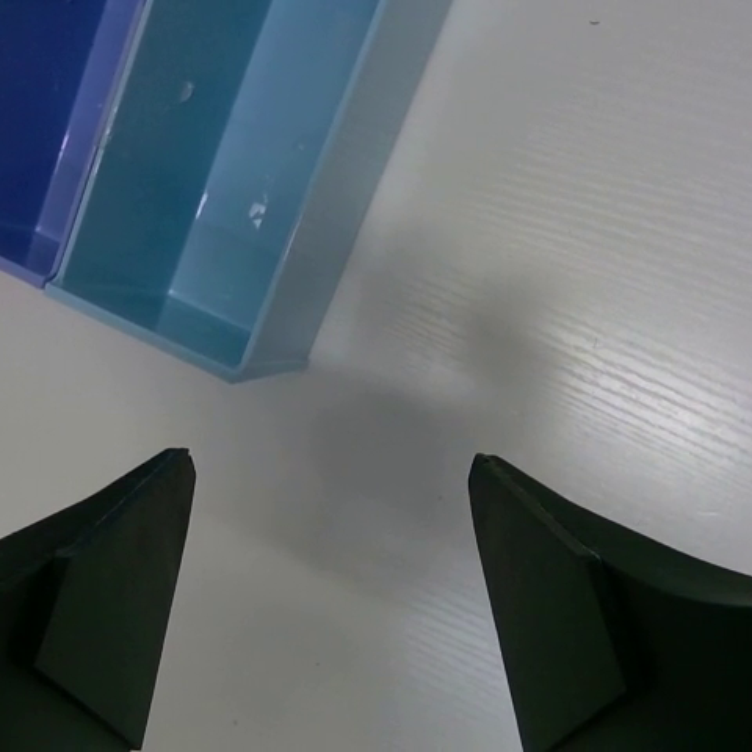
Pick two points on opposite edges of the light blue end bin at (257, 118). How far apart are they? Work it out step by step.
Real span ≈ 9.3 cm
Edge pixels: (116, 101), (368, 202)
Span in pixels = √((368 - 116)² + (202 - 101)²) = 271 px
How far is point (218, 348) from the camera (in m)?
0.208
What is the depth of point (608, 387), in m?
0.230
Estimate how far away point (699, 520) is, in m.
0.225
